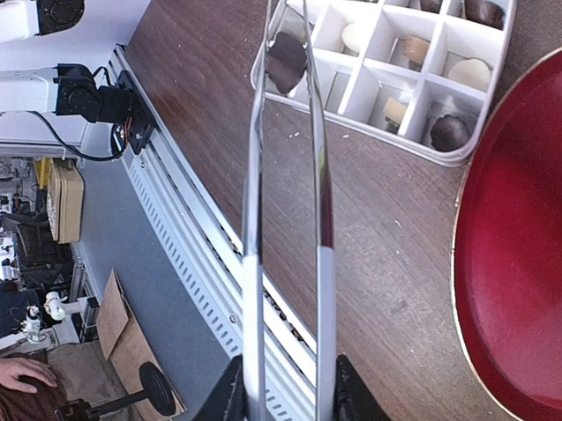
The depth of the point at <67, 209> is 24 in.
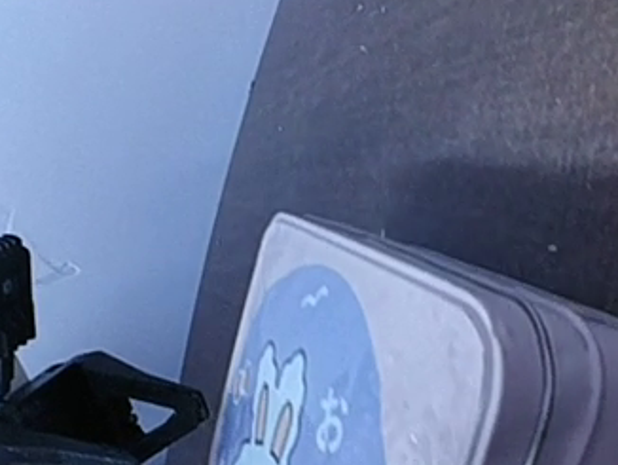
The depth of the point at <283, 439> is 8 in.
